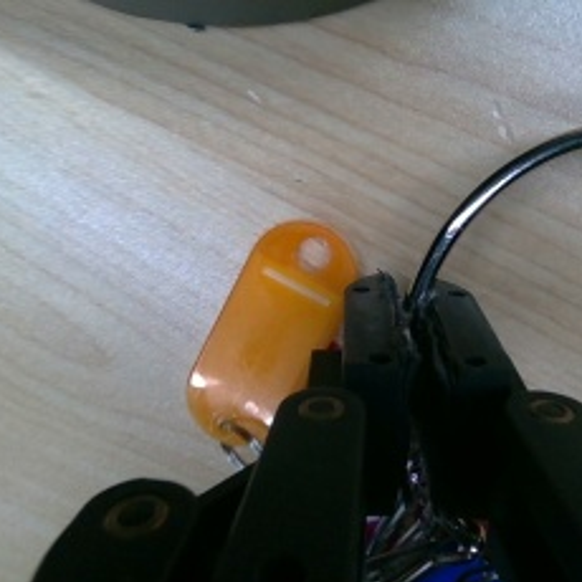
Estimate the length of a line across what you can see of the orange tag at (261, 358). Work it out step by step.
Real span ≈ 4.3 cm
Edge pixels: (221, 439), (326, 229)
Span in the image = √((326 − 221)² + (439 − 229)²) = 235 px
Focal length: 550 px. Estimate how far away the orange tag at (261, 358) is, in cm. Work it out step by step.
Depth = focal length × real span ÷ span in the image = 550 × 4.3 ÷ 235 = 10.1 cm
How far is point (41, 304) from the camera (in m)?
0.112
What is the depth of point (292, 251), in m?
0.107
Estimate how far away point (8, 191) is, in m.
0.107
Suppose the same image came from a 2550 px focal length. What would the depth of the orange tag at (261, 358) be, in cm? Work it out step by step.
Depth = focal length × real span ÷ span in the image = 2550 × 4.3 ÷ 235 = 46.7 cm
